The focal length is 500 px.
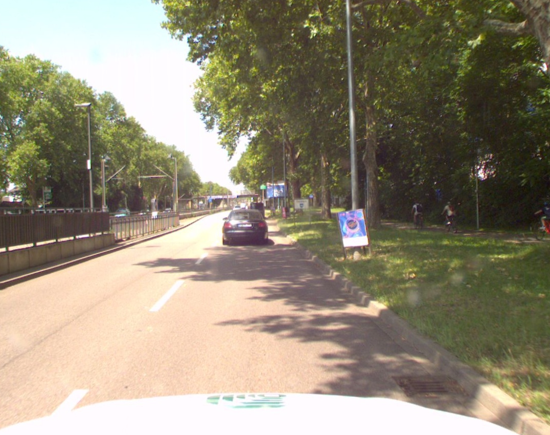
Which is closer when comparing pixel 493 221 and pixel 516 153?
pixel 516 153

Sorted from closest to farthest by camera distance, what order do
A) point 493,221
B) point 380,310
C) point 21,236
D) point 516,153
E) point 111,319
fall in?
point 111,319, point 380,310, point 21,236, point 516,153, point 493,221

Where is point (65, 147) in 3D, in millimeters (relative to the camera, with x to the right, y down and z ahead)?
(-26769, -8708, 60815)

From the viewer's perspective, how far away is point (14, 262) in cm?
1054

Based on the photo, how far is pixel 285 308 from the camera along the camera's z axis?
7.33m

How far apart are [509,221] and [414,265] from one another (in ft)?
83.0

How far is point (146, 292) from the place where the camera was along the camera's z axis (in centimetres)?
837

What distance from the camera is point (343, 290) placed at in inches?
346

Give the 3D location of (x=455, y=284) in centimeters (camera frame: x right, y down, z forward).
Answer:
(247, 91, 715)

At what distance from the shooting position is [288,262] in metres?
13.1

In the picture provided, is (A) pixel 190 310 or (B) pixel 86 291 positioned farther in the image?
(B) pixel 86 291

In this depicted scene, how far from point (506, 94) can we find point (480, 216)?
33.9 feet

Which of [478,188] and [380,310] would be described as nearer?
[380,310]

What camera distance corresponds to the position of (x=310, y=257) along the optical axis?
14.3m

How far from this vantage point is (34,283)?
9.33 m

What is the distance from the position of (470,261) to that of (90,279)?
24.1 feet

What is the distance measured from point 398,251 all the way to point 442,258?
208cm

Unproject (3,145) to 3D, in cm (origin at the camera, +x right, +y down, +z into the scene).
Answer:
(-3764, -985, 6542)

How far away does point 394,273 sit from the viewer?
900cm

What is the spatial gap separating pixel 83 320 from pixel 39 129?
196 ft

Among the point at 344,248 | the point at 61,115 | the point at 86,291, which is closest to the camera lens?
the point at 86,291

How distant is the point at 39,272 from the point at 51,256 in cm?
199

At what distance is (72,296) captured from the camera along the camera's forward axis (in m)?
8.16
